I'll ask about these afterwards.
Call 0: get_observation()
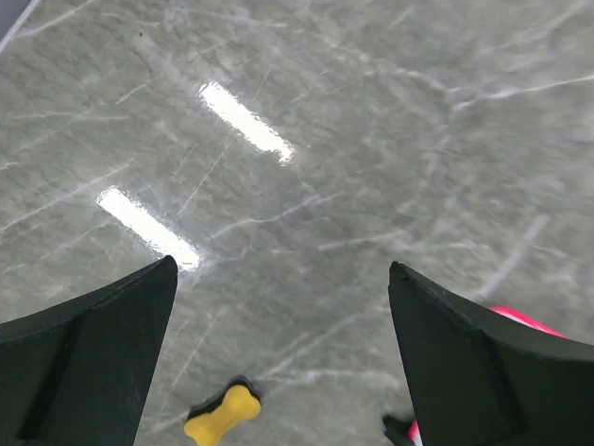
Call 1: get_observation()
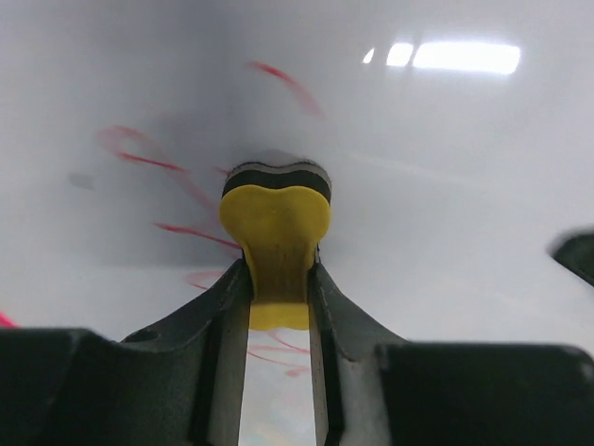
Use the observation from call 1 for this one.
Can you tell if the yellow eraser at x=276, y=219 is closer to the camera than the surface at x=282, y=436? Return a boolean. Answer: true
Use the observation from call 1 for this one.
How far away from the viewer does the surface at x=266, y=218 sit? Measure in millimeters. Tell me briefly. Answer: The depth is 122 mm.
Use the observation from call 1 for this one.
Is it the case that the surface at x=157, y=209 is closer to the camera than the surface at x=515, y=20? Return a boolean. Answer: false
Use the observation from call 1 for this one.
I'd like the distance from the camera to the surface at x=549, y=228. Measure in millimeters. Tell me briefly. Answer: Its depth is about 150 mm.
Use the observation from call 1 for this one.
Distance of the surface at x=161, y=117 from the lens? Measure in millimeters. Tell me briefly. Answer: Roughly 122 mm from the viewpoint.
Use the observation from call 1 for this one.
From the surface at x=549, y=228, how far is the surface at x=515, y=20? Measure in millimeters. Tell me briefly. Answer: That's roughly 86 mm.
